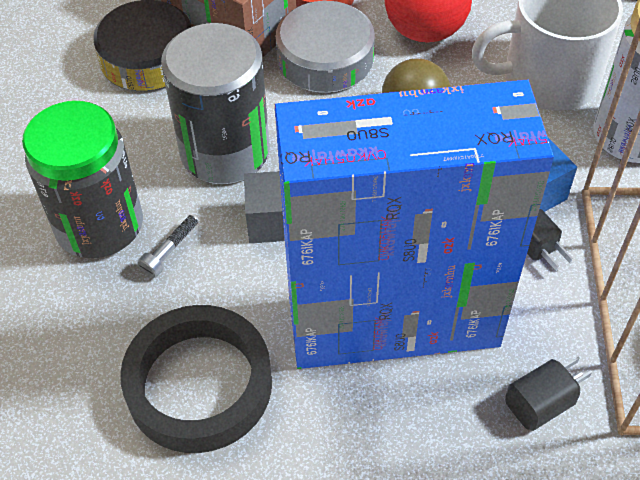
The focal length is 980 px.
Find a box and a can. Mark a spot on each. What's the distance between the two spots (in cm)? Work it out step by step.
Box: at (408, 218), depth ≈ 55.4 cm
Can: at (325, 46), depth ≈ 82.3 cm
Gap across the image ≈ 15.8 cm
Depth gap = 82.3 - 55.4 = 26.9 cm
Straight-line distance = √(gap across the image² + depth gap²) = √(15.8² + 26.9²) = 31.2 cm
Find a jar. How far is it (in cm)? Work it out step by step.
Pixel: (83, 178)
Edges: (58, 103), (108, 255)
Size in pixels = √((108 - 58)² + (255 - 103)²) = 160 px
True size ≈ 12.0 cm
Depth = focal length × true size / size in pixels = 980 × 12.0 / 160 = 73.5 cm
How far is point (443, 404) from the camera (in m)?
0.669
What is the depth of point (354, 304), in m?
0.623
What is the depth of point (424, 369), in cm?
68.5
